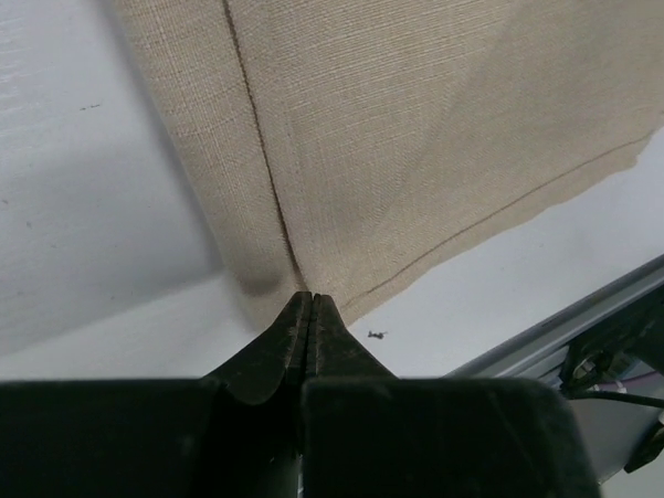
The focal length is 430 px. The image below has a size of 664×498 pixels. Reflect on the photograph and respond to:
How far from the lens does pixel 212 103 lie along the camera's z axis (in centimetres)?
12.3

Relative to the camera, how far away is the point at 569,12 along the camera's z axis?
16.8cm

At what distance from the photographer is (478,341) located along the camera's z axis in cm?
28.1

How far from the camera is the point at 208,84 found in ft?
0.394

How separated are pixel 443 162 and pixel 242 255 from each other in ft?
0.295

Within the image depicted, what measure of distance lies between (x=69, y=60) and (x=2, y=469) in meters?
0.105

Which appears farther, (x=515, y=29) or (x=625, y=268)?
(x=625, y=268)

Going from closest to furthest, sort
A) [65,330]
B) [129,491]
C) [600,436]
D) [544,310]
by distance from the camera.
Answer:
[129,491] → [65,330] → [544,310] → [600,436]

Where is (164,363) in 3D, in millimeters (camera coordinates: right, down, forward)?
(-66, 45, 168)

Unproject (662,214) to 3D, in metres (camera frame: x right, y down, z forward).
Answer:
(0.239, -0.025, 0.310)

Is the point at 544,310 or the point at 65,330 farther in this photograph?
the point at 544,310

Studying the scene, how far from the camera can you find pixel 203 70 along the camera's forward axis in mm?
118

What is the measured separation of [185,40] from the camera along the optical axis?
0.112m

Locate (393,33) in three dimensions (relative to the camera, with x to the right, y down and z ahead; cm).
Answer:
(2.0, -6.9, 13.8)

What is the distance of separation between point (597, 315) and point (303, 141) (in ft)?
1.051

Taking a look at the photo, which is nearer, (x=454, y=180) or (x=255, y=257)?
(x=255, y=257)

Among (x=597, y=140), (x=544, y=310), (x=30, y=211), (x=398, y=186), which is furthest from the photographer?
(x=544, y=310)

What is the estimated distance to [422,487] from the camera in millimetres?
29

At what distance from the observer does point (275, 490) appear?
0.223 ft

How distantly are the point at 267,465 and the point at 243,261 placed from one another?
10.3 cm

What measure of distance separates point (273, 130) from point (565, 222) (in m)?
0.196

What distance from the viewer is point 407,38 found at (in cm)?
14.1
